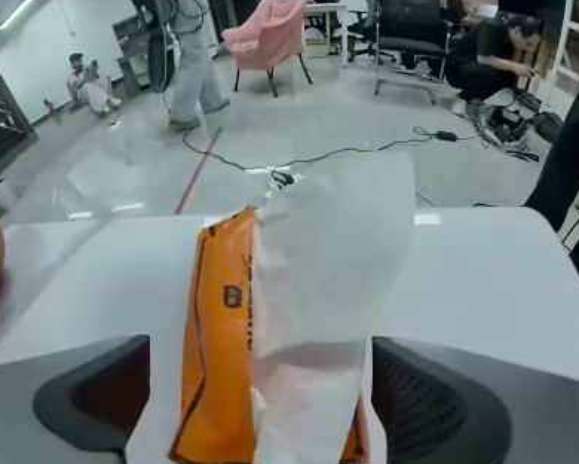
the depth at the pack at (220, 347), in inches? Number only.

3.4

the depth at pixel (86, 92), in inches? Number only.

80.3

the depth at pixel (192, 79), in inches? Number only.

49.7

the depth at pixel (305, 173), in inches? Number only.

39.2

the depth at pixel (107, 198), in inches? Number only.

40.4

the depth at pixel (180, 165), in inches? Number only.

45.3

